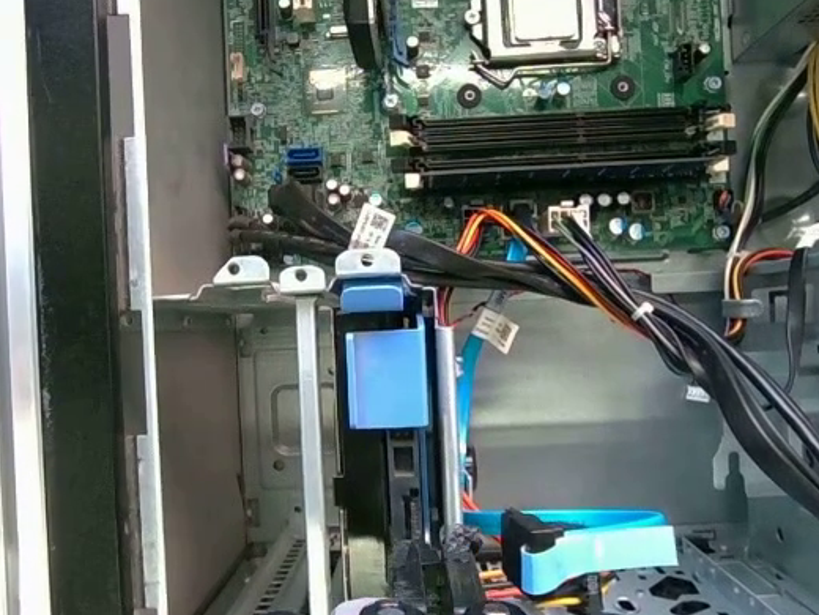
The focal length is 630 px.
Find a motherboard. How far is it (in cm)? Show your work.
Location: (427, 79)
Edges: (227, 96), (725, 96)
Apparent size = 725 - 227 = 498 px
True size: about 24.4 cm
Depth = focal length * true size / apparent size = 630 * 24.4 / 498 = 30.9 cm
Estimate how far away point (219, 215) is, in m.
0.288
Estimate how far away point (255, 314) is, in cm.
32.0
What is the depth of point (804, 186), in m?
0.306
